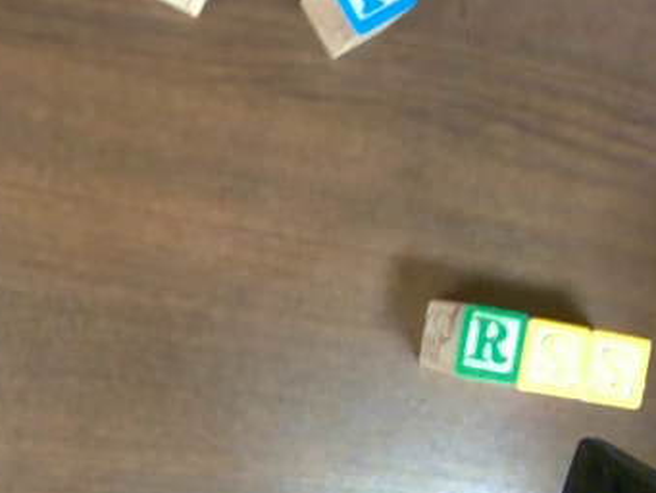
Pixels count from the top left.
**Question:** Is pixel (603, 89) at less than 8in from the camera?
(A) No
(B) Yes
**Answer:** A

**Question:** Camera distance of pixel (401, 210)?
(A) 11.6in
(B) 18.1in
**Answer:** A

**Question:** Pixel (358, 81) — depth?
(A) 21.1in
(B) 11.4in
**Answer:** B

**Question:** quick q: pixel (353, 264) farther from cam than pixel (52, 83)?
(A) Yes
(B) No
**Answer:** A

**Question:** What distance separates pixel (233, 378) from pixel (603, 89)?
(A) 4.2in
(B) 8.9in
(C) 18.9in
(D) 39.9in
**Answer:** B

